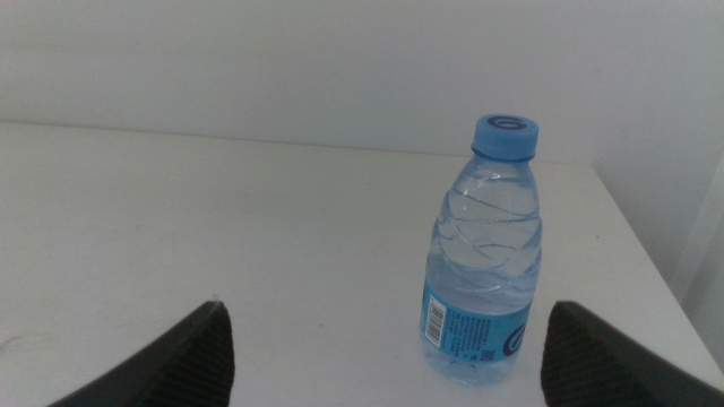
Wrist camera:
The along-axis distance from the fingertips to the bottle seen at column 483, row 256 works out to 14 centimeters.
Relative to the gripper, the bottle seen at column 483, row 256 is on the right.
